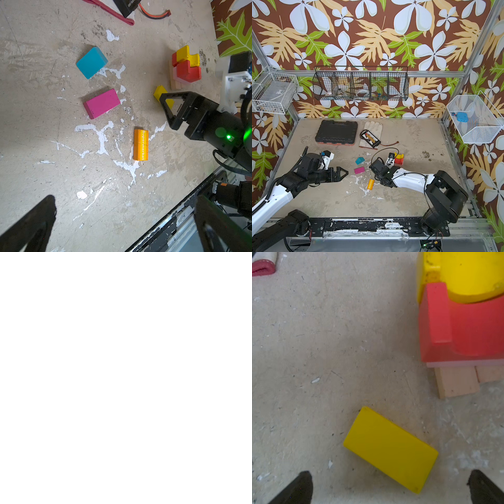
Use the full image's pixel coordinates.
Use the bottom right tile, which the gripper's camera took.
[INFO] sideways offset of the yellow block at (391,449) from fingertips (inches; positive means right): 0.1
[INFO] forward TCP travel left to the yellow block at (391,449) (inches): 0.9
